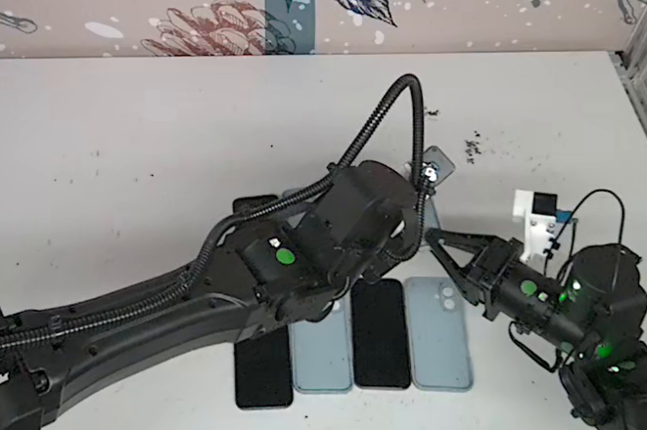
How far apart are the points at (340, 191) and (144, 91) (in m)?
0.71
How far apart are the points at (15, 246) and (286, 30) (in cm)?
57.5
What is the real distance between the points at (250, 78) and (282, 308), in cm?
73.4
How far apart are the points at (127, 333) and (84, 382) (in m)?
0.04
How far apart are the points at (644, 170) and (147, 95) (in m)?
0.81
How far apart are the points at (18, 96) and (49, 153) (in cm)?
16.0
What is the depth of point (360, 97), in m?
1.22
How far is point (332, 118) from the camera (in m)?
1.17
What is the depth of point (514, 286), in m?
0.73
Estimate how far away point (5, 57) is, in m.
1.28
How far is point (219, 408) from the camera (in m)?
0.86
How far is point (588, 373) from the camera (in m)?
0.66
